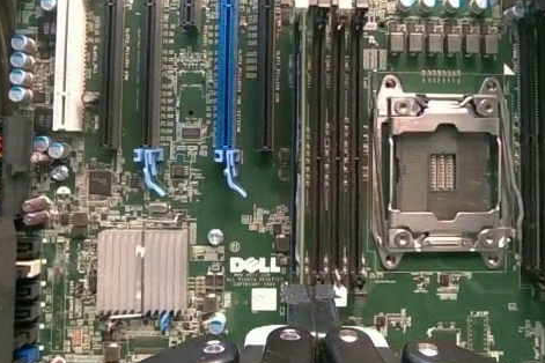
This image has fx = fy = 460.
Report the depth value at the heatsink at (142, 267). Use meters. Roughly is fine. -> about 0.23 m
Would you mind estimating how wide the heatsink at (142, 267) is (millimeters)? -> about 44 mm
